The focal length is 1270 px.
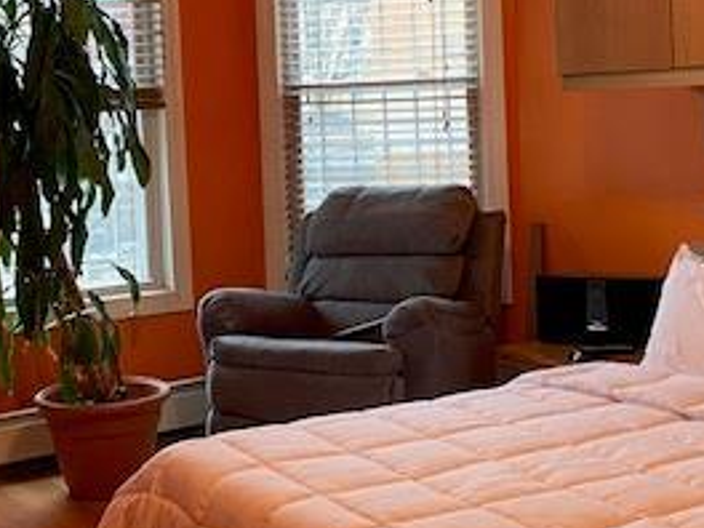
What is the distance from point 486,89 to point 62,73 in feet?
5.73

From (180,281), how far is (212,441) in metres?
2.21

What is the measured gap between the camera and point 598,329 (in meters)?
4.69

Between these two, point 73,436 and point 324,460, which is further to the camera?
point 73,436

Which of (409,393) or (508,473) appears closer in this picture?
(508,473)

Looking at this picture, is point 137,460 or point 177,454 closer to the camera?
point 177,454

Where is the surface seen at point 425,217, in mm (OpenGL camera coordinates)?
(275, 180, -4860)

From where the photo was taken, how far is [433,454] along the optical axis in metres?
3.01

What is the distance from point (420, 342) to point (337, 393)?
33 cm

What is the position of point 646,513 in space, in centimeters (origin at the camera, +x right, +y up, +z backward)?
(58, -49, -261)

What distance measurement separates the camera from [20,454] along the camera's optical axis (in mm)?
4927

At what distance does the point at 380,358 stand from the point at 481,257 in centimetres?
70

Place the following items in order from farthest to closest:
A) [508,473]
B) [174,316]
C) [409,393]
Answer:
[174,316] > [409,393] > [508,473]

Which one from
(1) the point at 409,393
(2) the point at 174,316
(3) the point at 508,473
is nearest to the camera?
(3) the point at 508,473

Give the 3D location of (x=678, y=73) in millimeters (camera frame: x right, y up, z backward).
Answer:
(1019, 599, -4022)

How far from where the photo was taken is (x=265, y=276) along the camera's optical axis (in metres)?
5.51

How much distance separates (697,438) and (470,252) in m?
1.85

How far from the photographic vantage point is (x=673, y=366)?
149 inches

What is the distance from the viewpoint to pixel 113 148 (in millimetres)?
4761

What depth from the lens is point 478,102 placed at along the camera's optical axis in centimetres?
521

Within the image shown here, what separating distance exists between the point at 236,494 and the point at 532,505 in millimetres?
646

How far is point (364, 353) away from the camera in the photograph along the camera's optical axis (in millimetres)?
4422

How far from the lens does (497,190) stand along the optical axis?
5224mm
